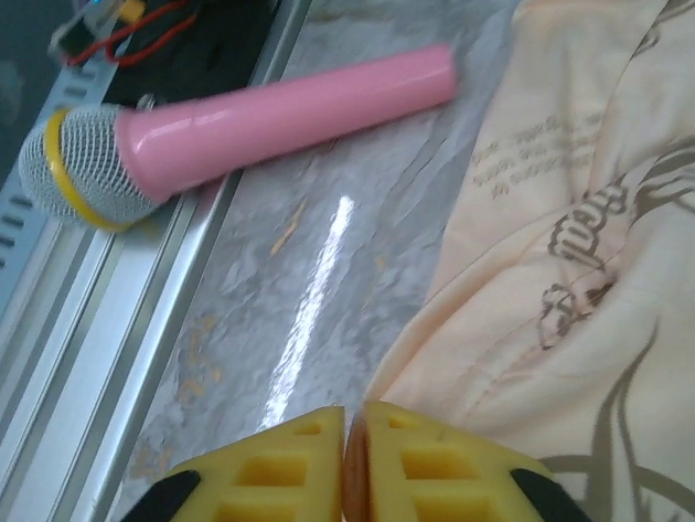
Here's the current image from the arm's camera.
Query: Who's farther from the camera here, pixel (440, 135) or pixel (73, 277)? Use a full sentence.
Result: Given pixel (440, 135) and pixel (73, 277), the farther one from the lens is pixel (73, 277).
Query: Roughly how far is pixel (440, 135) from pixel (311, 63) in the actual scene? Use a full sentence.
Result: A straight line from pixel (440, 135) to pixel (311, 63) would be 73 millimeters long.
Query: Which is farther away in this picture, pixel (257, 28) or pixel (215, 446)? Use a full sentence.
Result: Between pixel (257, 28) and pixel (215, 446), the greater distance from the camera belongs to pixel (257, 28).
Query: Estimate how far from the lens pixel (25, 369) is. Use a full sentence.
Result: The range from the camera to pixel (25, 369) is 195 millimeters.
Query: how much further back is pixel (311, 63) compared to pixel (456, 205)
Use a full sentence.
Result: Subtracting the depth of pixel (456, 205) from that of pixel (311, 63) gives 44 millimeters.
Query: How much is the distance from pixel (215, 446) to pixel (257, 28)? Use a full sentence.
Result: Between pixel (215, 446) and pixel (257, 28), the distance is 189 millimeters.
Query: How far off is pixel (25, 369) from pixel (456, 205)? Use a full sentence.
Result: The vector from pixel (456, 205) to pixel (25, 369) has a length of 202 millimeters.
